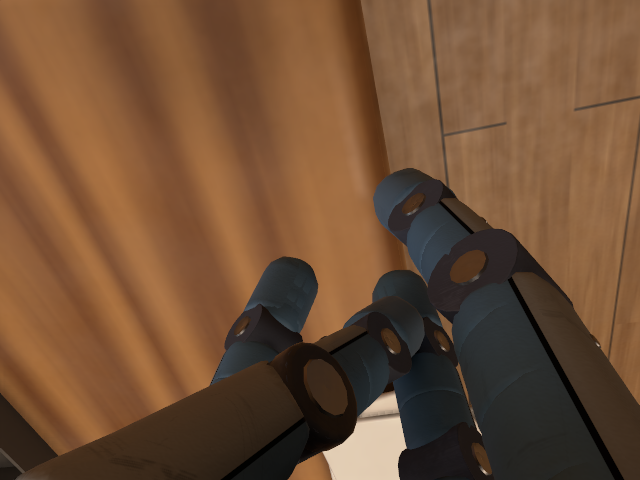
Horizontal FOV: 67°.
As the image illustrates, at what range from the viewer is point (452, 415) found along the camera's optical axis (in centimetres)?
11.8

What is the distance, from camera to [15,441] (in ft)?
1.072

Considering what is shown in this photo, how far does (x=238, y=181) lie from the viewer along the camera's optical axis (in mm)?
222

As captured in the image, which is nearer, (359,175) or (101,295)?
(359,175)

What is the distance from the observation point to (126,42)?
189 millimetres

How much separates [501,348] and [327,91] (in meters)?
0.153

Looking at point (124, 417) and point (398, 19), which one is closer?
point (124, 417)

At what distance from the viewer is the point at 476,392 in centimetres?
6.5

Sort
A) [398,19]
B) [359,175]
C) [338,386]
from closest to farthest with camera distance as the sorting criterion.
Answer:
[338,386], [359,175], [398,19]

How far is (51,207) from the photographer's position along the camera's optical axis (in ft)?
0.772

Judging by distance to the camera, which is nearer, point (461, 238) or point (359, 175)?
point (461, 238)

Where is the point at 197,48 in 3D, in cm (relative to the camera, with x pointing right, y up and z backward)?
(-4.8, 7.5, -18.9)

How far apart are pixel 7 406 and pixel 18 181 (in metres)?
0.182

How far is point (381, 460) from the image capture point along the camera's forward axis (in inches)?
12.11

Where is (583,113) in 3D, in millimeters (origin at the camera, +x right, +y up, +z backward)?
(530, 254, -978)

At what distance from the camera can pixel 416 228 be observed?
104 millimetres

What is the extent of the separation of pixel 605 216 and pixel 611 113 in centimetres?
25.0

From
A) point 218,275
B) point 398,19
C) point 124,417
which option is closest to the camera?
point 218,275

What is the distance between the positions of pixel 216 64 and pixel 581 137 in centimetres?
101.1

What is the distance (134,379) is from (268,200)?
0.531 feet

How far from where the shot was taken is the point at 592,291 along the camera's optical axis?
1234 millimetres

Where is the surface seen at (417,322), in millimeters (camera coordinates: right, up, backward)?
(26, -22, -129)

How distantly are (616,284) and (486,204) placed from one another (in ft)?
1.395
